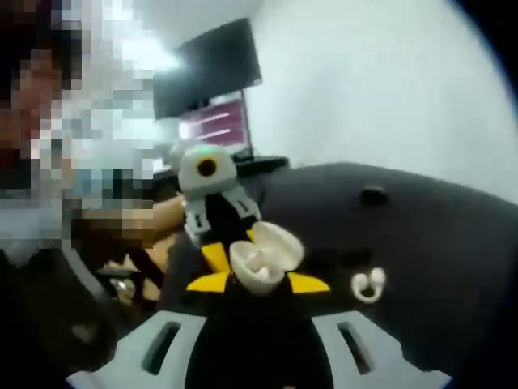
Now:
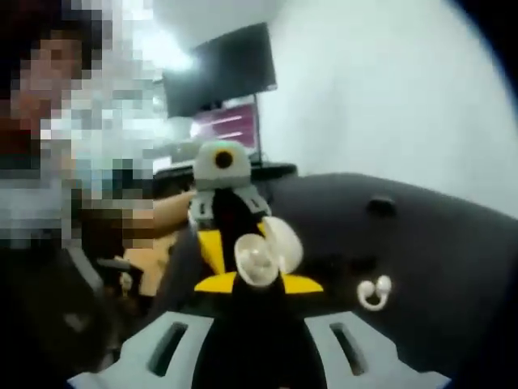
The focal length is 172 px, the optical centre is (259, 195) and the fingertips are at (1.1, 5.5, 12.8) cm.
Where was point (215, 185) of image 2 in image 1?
[201, 192]
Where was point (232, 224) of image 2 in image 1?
[223, 226]
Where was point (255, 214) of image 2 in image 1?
[244, 219]
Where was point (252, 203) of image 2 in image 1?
[241, 207]
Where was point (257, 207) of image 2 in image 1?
[247, 212]
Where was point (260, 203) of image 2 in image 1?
[249, 207]
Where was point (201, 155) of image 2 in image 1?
[185, 164]
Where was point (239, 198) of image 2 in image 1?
[228, 202]
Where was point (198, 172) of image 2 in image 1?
[183, 182]
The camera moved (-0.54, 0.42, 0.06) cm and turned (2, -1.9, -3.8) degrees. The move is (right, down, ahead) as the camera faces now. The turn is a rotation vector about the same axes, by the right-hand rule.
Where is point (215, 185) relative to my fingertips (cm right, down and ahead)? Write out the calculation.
Same point in image 1: (201, 192)
Lens distortion: small
Without the rotation = (201, 192) rotated by (-2, 1.9, 3.8) degrees = (207, 194)
Parallax in y = 194 − 185 = 9 px, too small to triangulate
Depth by eye ≈ 21.8 cm
Right of the camera ≈ -5.7 cm
Down from the camera ≈ -1.4 cm
From the fingertips = (right, down, depth) − fingertips = (-5.7, -1.4, 21.8) − (1.1, 5.5, 12.8) = (-6.8, -6.9, 9.0) cm
Between the fingers? no
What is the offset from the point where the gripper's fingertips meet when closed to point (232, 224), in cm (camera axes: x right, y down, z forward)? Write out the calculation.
Same point in image 1: (223, 226)
Lens distortion: small
Without the rotation = (223, 226) rotated by (-2, 1.9, 3.8) degrees = (227, 230)
Parallax in y = 230 − 224 = 6 px, too small to triangulate
Depth by eye ≈ 18.6 cm
Right of the camera = (x − centre x) × depth / focal length = (232 − 259) × 18.6 / 172 = -2.9 cm
Down from the camera = (y − centre y) × depth / focal length = (224 − 195) × 18.6 / 172 = 3.1 cm
From the fingertips = (right, down, depth) − fingertips = (-2.9, 3.1, 18.6) − (1.1, 5.5, 12.8) = (-4.0, -2.4, 5.8) cm
Between the fingers? no
